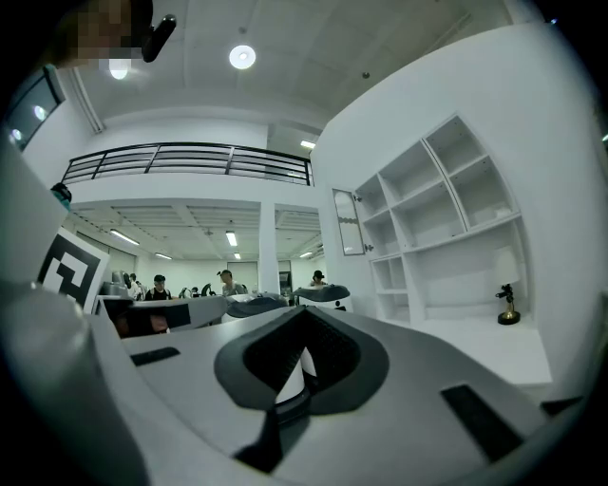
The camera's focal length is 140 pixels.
Q: Between pixel <192, 149> and pixel <375, 228>, which is nearer the lens?
A: pixel <375, 228>
Q: What is the distance between pixel <271, 186> and pixel <254, 284>, measured point to point?
A: 17.5 ft
Q: Which is the far one, pixel <343, 216> or pixel <308, 227>?
A: pixel <308, 227>
Q: What's the distance from my viewpoint to pixel <271, 186>?
A: 7.2 ft
Q: Tell me how much more distant pixel <254, 284> is than pixel <276, 177>.
A: 11.6 ft
Q: Could you tell me how far apart pixel <192, 149> and pixel <276, 177> really are?
A: 5.9 ft
